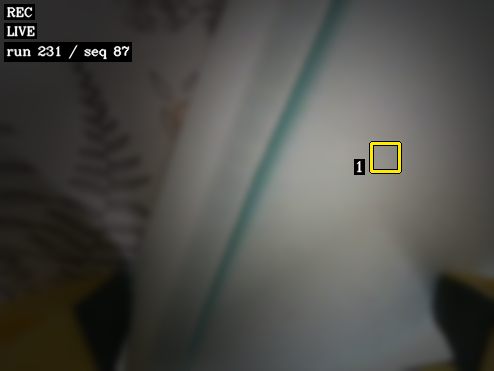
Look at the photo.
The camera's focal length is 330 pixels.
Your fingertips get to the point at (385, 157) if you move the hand 1.1 inches right, 1.3 inches up and 0.6 inches forward.
